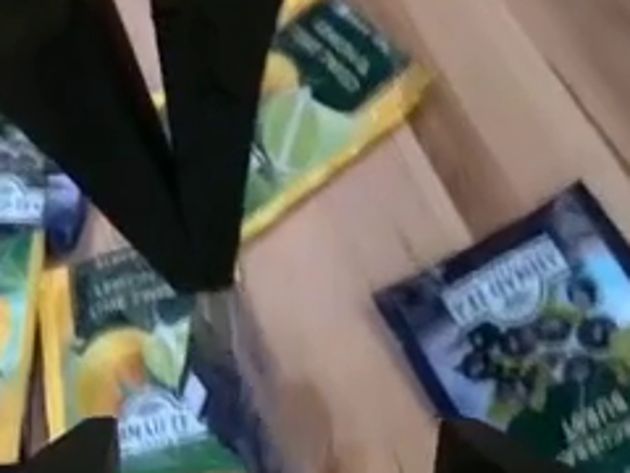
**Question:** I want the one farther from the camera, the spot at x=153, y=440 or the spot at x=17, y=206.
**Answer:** Between the spot at x=153, y=440 and the spot at x=17, y=206, the one lying at greater depth is the spot at x=17, y=206.

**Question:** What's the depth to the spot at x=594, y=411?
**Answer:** The spot at x=594, y=411 has a depth from the camera of 219mm.

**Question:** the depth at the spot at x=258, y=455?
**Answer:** The spot at x=258, y=455 is at a depth of 232mm.

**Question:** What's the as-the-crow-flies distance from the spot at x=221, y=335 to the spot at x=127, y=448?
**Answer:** The 3D distance between the spot at x=221, y=335 and the spot at x=127, y=448 comes to 42mm.

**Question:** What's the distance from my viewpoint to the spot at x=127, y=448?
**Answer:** The estimated depth of the spot at x=127, y=448 from the camera is 235mm.

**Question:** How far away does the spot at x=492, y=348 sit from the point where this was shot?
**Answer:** The estimated depth of the spot at x=492, y=348 from the camera is 230mm.

